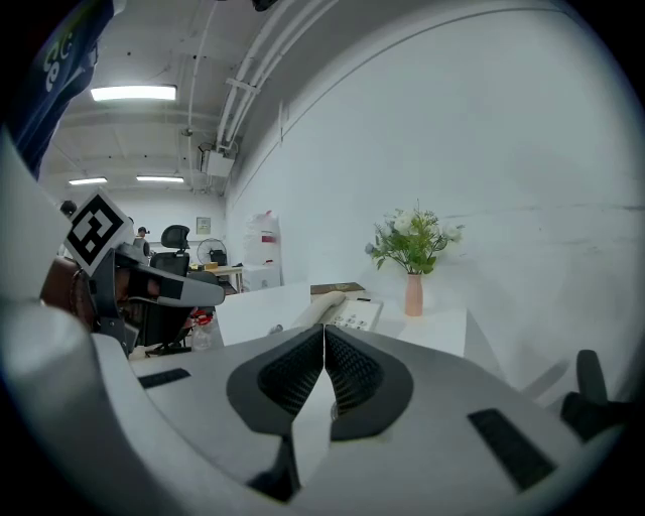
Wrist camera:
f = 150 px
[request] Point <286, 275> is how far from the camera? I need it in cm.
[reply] Somewhere near 131.6 centimeters.
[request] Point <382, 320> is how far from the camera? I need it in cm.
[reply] Somewhere near 40.7 centimeters.
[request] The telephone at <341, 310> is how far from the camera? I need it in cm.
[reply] Somewhere near 37.7 centimeters.
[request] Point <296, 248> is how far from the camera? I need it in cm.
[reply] Somewhere near 116.7 centimeters.
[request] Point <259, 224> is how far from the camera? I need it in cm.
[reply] Somewhere near 131.7 centimeters.
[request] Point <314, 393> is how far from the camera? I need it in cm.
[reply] Somewhere near 18.5 centimeters.
